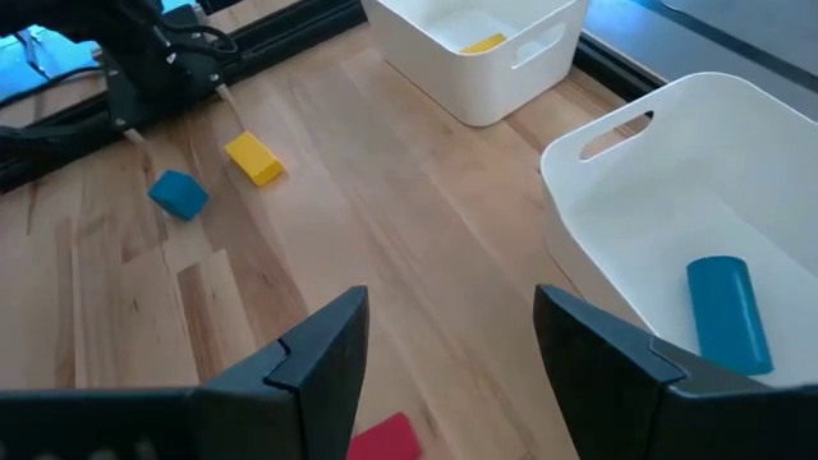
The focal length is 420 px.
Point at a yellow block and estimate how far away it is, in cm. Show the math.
Pixel: (251, 153)
Edge pixels: (243, 168), (266, 147)
Span in the image = √((266 − 243)² + (168 − 147)²) = 31 px
Physical span ≈ 3.0 cm
Depth = focal length × physical span / span in the image = 420 × 3.0 / 31 = 40.6 cm
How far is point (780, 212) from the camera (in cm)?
25.9
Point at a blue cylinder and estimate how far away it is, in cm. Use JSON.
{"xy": [725, 308], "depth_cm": 23.4}
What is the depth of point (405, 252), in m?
0.321
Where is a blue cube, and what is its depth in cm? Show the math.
Pixel: (177, 193)
Edge pixels: (161, 178), (198, 211)
Span in the image = √((198 − 161)² + (211 − 178)²) = 50 px
Physical span ≈ 4.2 cm
Depth = focal length × physical span / span in the image = 420 × 4.2 / 50 = 35.3 cm
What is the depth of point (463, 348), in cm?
27.4
